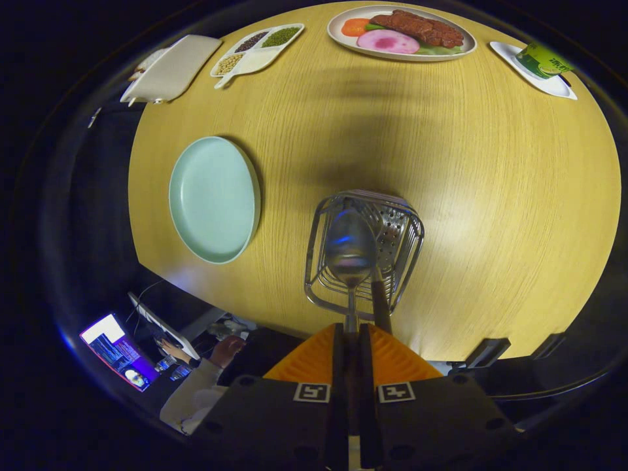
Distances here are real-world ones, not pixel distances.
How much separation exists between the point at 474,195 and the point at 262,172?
25.8cm

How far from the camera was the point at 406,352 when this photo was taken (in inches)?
3.45

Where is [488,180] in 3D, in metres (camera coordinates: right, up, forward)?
(0.183, 0.073, 0.167)

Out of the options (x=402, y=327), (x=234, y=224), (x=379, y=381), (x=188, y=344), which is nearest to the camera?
(x=379, y=381)

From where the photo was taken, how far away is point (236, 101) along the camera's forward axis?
25.5 cm

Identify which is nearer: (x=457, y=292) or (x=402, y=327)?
(x=457, y=292)

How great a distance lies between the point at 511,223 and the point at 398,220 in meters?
0.141

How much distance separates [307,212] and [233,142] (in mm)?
170

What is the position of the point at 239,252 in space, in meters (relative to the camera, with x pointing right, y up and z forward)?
(-0.109, -0.026, 0.297)

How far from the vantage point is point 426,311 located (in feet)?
0.770

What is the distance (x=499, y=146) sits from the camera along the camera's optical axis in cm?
14.9

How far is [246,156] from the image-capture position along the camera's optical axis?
26.0cm

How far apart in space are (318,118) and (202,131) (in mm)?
219

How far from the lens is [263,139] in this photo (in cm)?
25.5

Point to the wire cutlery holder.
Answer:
[405,244]

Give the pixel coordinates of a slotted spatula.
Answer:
(381, 304)

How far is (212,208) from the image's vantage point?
31.3cm

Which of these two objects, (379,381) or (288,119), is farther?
(288,119)

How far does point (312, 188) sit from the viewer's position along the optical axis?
248 millimetres

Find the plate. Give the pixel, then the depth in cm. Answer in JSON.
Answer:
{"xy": [212, 199], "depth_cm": 30.9}

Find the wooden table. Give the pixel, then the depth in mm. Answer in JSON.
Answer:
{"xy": [507, 196], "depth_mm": 161}
